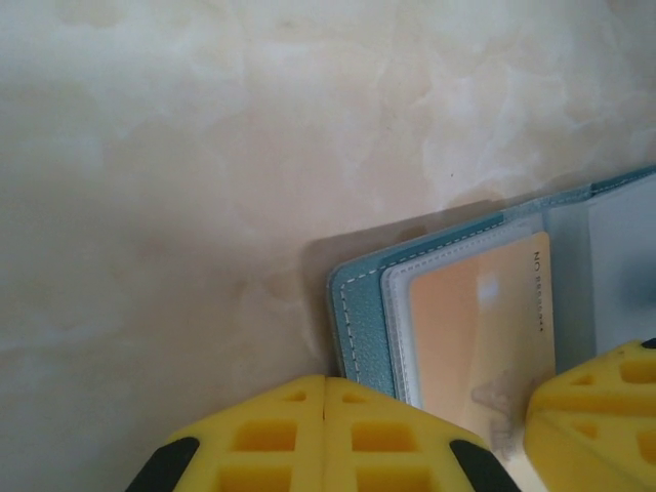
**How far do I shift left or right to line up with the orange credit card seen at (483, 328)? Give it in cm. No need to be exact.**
Right: 4 centimetres

